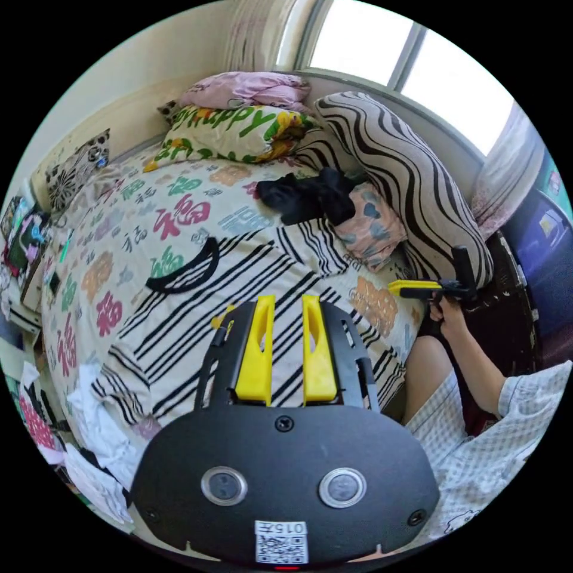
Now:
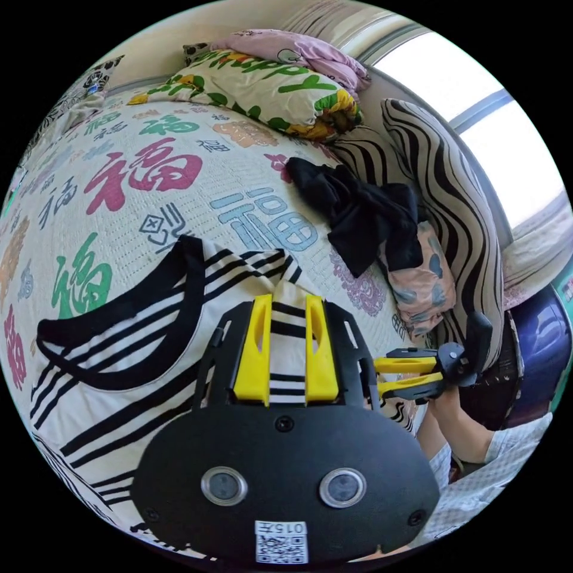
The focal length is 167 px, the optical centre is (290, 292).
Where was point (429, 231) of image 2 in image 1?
[363, 189]
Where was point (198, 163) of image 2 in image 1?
[208, 205]
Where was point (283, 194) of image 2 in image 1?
[253, 207]
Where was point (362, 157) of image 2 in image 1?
[315, 155]
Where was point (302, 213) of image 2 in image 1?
[264, 213]
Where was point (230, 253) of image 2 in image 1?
[228, 238]
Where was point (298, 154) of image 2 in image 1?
[265, 176]
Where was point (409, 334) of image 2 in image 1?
[368, 267]
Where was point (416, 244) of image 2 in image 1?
[347, 202]
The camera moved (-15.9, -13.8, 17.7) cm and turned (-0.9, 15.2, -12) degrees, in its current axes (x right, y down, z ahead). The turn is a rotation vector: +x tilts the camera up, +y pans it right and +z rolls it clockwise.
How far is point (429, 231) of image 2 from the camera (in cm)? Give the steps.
Same point in image 1: (363, 189)
Lens distortion: too large to triangulate
Depth ~ 29.8 cm
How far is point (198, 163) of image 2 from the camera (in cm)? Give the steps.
Same point in image 1: (208, 205)
Lens distortion: too large to triangulate
Depth ~ 18.7 cm
